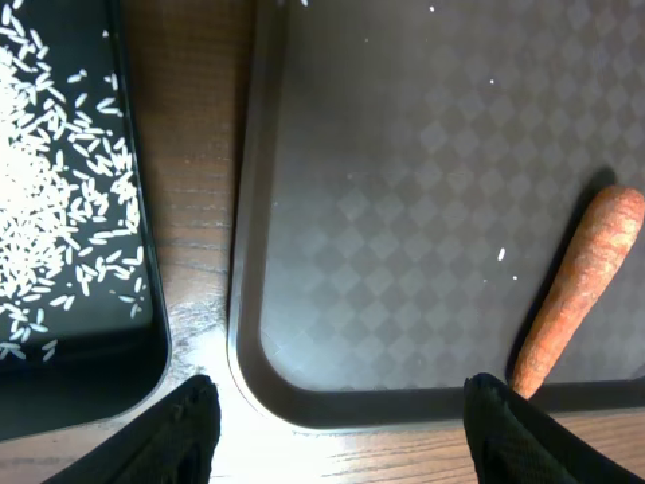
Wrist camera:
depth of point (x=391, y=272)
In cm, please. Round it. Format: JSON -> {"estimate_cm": 21}
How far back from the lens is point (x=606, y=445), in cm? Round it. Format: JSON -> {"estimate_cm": 28}
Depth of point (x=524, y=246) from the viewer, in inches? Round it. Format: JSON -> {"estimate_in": 9}
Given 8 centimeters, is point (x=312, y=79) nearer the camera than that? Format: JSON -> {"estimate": false}
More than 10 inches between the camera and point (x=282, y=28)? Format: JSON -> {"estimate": false}
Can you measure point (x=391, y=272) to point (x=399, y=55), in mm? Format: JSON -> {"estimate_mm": 101}
